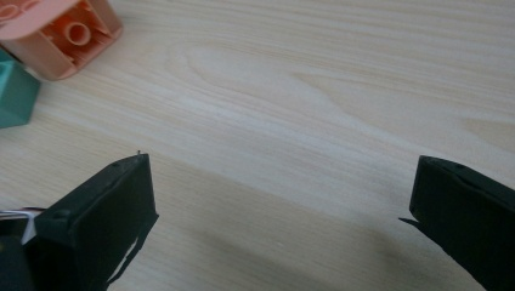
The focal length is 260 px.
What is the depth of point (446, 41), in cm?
15.0
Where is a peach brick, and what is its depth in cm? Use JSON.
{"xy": [62, 36], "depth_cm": 15.3}
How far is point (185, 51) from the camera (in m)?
0.17
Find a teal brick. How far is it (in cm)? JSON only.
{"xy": [13, 91], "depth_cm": 14.4}
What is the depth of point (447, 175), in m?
0.07
